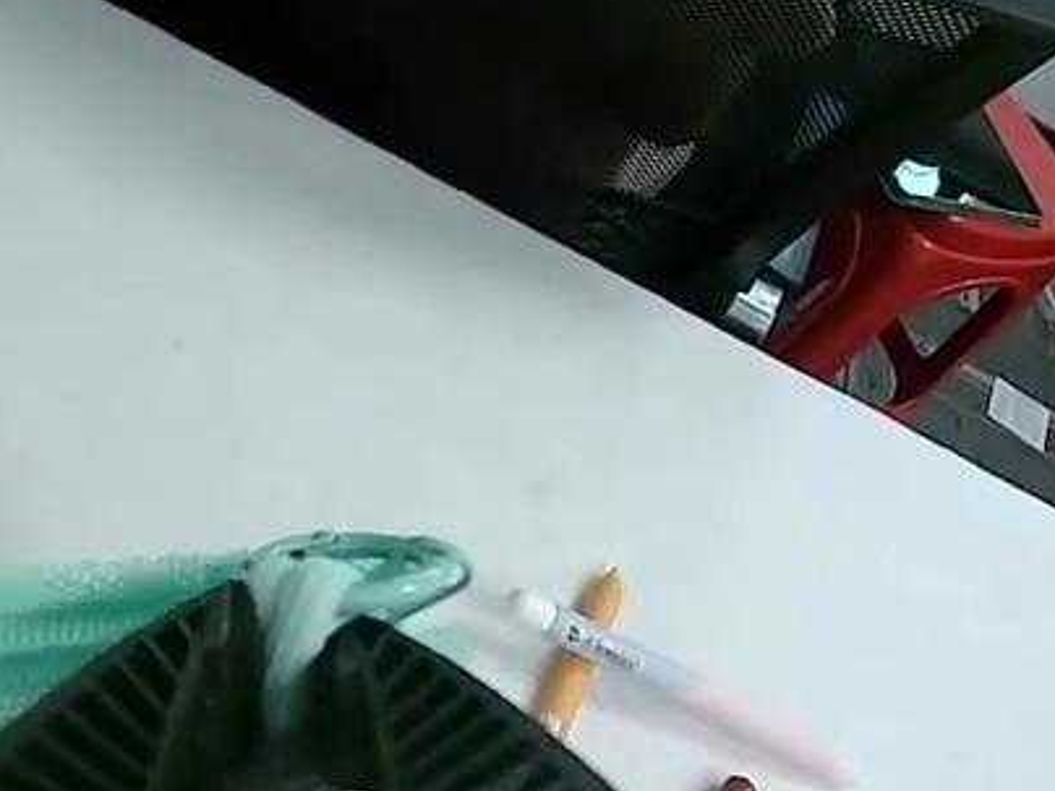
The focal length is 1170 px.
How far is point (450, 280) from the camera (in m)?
0.462
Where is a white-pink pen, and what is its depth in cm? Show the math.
Pixel: (677, 685)
Endpoints: (510, 596), (850, 779)
Apparent size = √((850 − 510)² + (779 − 596)²) = 386 px
Real size ≈ 14.0 cm
Depth = focal length × real size / apparent size = 1170 × 14.0 / 386 = 42.4 cm
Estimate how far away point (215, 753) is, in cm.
12.3
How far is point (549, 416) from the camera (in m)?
0.445
